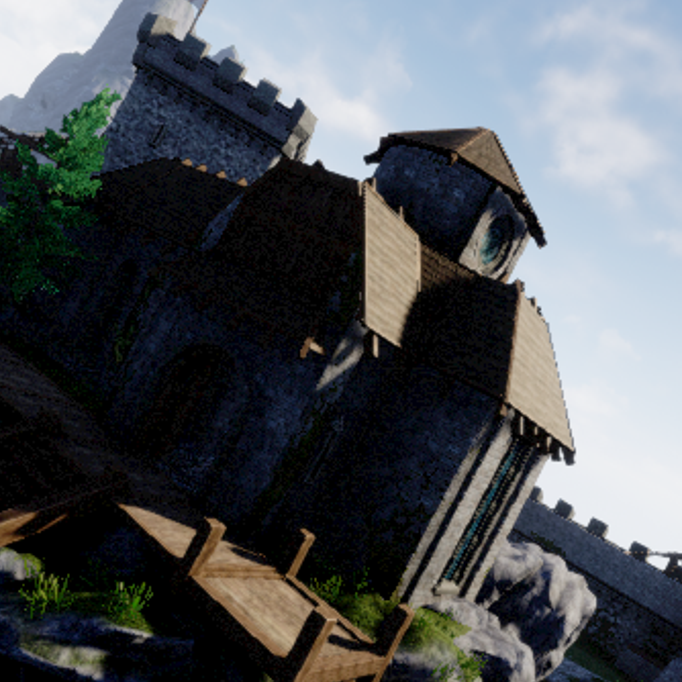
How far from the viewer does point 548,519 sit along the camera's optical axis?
48.0 meters

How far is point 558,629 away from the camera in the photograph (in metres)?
20.5

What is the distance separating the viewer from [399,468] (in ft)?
55.3

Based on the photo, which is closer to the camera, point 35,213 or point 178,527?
point 178,527

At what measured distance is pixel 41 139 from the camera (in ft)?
151

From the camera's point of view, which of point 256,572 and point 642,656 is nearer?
point 256,572

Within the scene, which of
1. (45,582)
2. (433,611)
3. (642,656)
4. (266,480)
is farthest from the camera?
(642,656)

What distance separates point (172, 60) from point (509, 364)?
35721 mm

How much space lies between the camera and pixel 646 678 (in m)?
39.6

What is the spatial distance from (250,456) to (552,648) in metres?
12.5

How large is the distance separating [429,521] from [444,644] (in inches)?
113

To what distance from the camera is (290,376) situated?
623 inches

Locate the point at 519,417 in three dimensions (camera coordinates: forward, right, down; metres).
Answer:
(16.60, 4.69, 2.02)

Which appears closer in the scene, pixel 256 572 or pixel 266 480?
pixel 256 572

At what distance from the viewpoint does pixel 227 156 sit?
44.3 m

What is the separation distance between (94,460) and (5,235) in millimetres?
12327

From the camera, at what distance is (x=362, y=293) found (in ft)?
50.8

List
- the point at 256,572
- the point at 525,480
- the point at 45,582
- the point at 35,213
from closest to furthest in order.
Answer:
the point at 45,582 < the point at 256,572 < the point at 525,480 < the point at 35,213

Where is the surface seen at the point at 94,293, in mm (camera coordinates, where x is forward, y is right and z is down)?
(26297, -9375, -1761)

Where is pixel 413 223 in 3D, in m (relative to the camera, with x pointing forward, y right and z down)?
(19.66, 2.23, -3.45)

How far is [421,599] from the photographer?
16809 mm

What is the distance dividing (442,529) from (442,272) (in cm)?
728

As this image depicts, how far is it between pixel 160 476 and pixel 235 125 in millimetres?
32344
